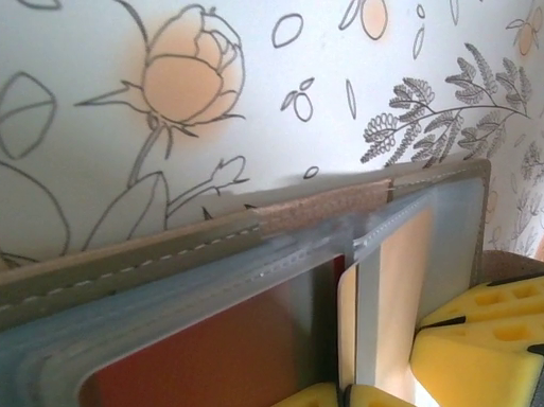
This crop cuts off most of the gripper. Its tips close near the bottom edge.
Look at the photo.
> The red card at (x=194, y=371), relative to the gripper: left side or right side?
Pretty sure it's left.
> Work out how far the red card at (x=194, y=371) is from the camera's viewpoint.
About 6.5 cm from the camera.
